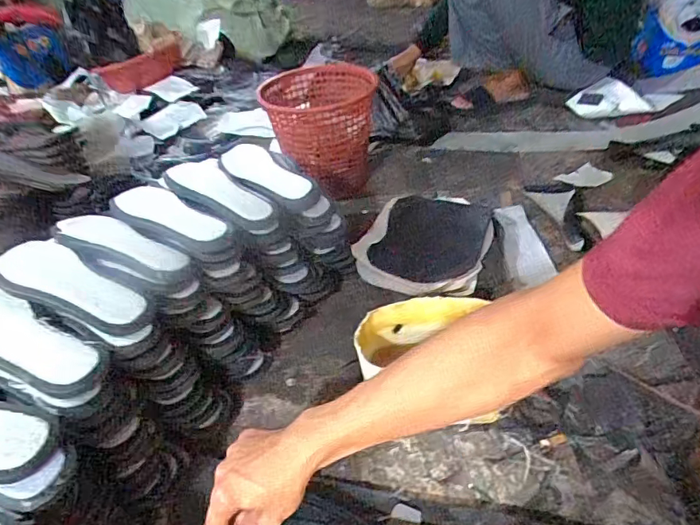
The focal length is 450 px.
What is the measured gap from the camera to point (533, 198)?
37.88 inches

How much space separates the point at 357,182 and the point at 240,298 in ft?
1.67

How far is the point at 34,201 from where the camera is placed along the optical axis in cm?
79.3

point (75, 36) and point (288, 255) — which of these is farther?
point (75, 36)

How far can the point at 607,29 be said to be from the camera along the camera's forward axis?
1.24 metres

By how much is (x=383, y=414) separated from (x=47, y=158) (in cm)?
79.8

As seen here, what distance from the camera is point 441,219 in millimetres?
917

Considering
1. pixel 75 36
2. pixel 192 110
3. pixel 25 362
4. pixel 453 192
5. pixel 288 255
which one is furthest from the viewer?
pixel 75 36

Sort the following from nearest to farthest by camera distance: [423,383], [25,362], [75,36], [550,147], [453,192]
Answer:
1. [423,383]
2. [25,362]
3. [453,192]
4. [550,147]
5. [75,36]

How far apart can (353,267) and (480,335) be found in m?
0.45

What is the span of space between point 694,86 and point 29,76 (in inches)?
90.08

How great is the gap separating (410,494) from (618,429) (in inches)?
10.86

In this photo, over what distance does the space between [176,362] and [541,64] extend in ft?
4.08

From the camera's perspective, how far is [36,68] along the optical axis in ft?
5.96

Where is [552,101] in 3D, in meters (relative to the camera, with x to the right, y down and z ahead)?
(0.568, -0.452, 1.266)

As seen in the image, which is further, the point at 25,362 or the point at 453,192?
the point at 453,192

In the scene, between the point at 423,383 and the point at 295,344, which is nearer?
the point at 423,383

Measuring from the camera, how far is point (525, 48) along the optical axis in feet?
4.08

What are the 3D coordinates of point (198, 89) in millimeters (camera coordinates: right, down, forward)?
(-524, -598, 1560)

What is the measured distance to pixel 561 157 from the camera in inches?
42.75

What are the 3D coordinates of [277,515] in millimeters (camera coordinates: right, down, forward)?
(-66, 228, 407)

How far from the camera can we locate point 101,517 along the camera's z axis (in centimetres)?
45.9

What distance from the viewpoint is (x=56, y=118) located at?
1527mm
